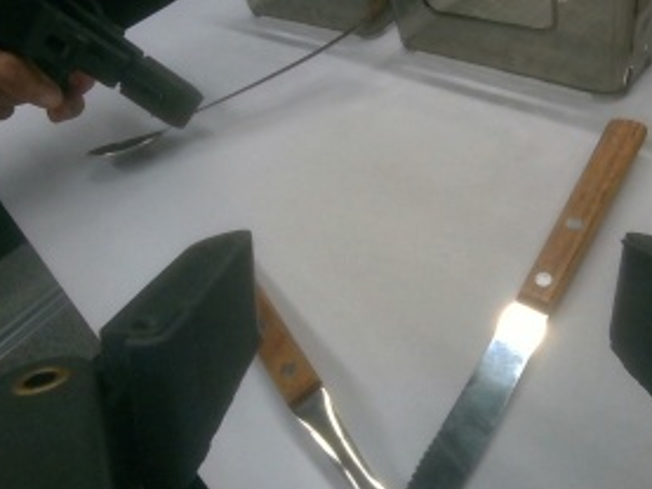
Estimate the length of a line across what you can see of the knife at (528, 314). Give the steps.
True size ≈ 1.4 cm
Edge pixels: (509, 304), (544, 323)
Apparent size = √((544 − 509)² + (323 − 304)²) = 40 px
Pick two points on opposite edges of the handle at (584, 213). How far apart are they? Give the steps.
True size ≈ 1.4 cm
Edge pixels: (567, 205), (600, 222)
Apparent size = √((600 − 567)² + (222 − 205)²) = 37 px
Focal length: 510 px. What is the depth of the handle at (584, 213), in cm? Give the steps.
Distance from the camera = focal length × true size / apparent size = 510 × 1.4 / 37 = 19.3 cm
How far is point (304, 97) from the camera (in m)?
0.325
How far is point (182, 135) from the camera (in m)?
0.329
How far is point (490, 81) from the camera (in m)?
0.288
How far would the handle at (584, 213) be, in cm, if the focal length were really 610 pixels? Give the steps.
Distance from the camera = focal length × true size / apparent size = 610 × 1.4 / 37 = 23.1 cm
